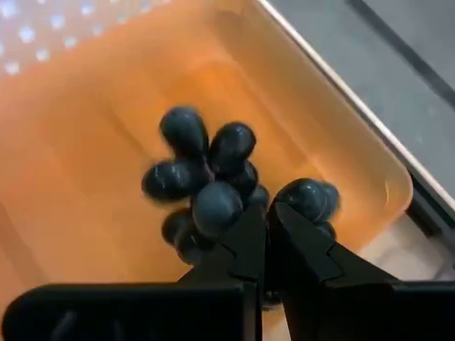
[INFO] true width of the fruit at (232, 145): 0.6 in
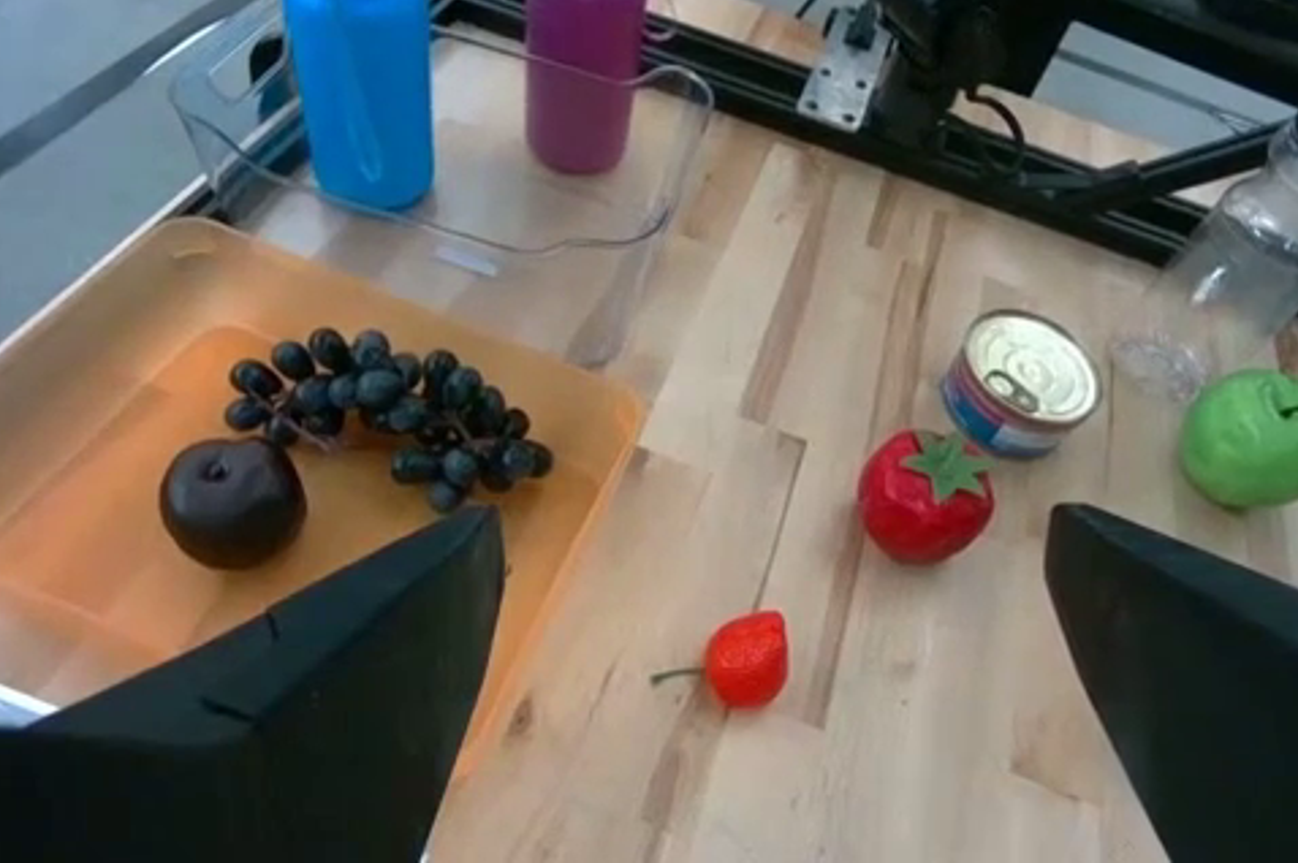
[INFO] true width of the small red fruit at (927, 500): 2.5 in
